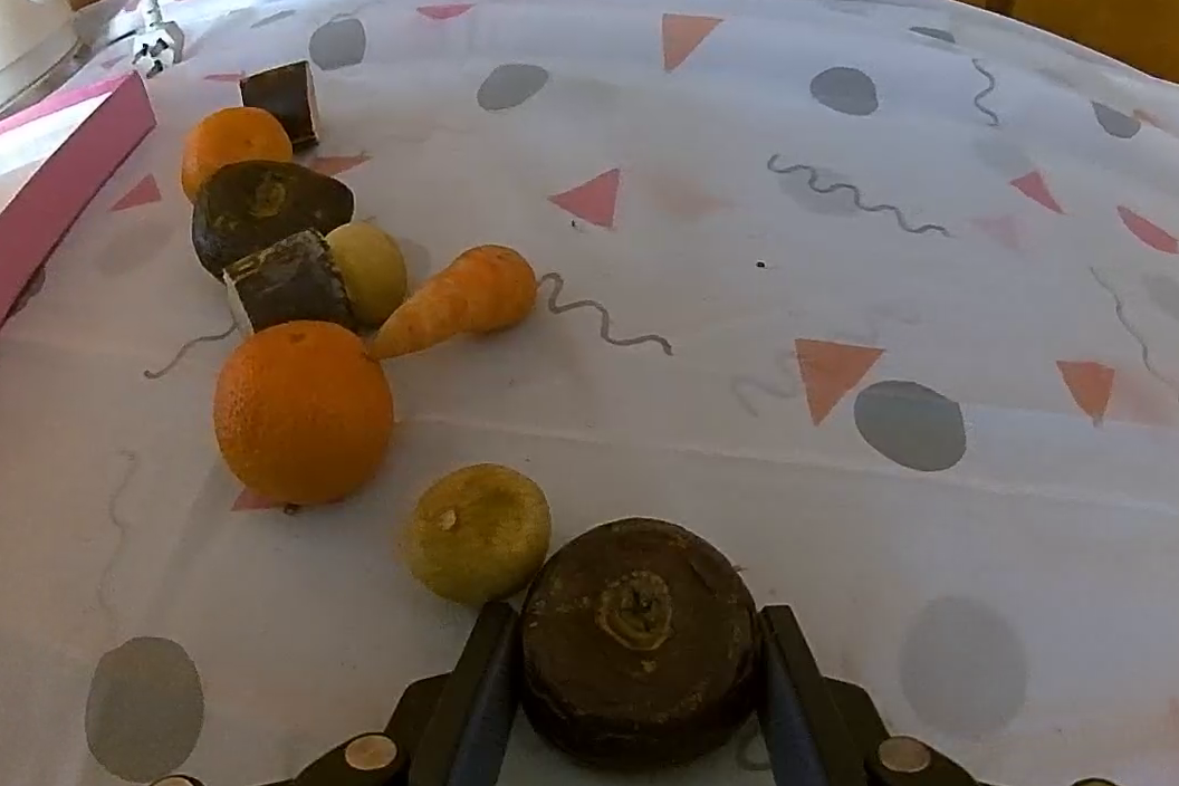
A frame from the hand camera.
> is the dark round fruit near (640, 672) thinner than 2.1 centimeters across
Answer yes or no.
no
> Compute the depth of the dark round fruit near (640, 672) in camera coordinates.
Approximately 10.1 centimeters.
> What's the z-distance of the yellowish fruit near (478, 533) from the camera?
11.7 centimeters.
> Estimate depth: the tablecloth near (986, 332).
Looks like 18.3 centimeters.
